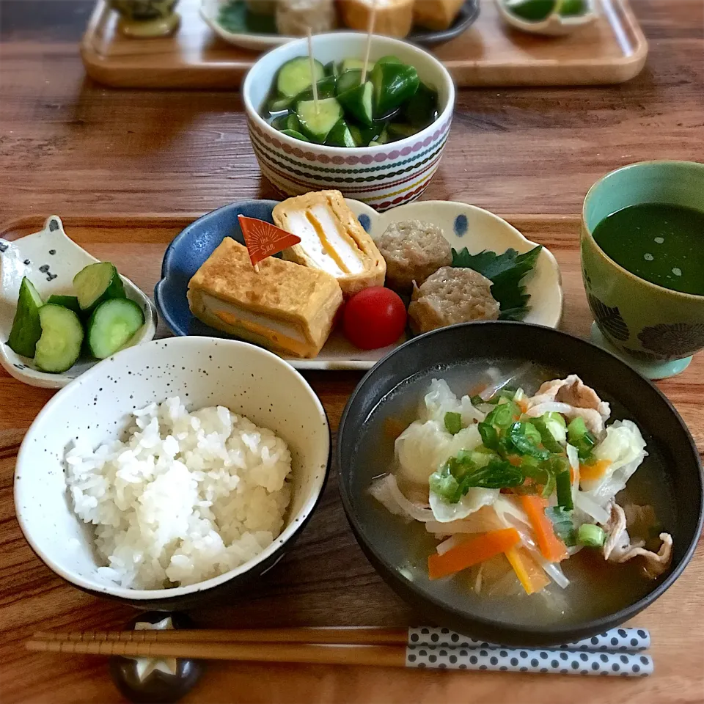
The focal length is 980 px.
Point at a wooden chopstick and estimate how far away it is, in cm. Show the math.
Location: (369, 658)
Endpoints: (26, 644), (651, 666)
Span in the image = sqrt((651 - 26)^2 + (666 - 644)^2) = 625 px
Physical span: about 23.0 cm
Distance = focal length * physical span / span in the image = 980 * 23.0 / 625 = 36.1 cm
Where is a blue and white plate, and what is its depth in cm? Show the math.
Location: (374, 222)
Endpoints: (163, 272), (553, 257)
Span in the image = sqrt((553 - 163)^2 + (272 - 257)^2) = 390 px
Physical span: about 19.2 cm
Distance = focal length * physical span / span in the image = 980 * 19.2 / 390 = 48.2 cm
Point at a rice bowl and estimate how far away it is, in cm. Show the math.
Location: (114, 423)
Endpoints: (19, 522), (325, 416)
Span in the image = sqrt((325 - 19)^2 + (522 - 416)^2) = 324 px
Physical span: about 12.7 cm
Distance = focal length * physical span / span in the image = 980 * 12.7 / 324 = 38.4 cm
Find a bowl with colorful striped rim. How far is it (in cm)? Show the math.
Location: (349, 164)
Endpoints: (246, 114), (444, 142)
Span in the image = sqrt((444 - 246)^2 + (142 - 114)^2) = 200 px
Physical span: about 10.3 cm
Distance = focal length * physical span / span in the image = 980 * 10.3 / 200 = 50.5 cm
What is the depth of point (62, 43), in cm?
68.0
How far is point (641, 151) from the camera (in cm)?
58.2
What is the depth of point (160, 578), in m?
0.370
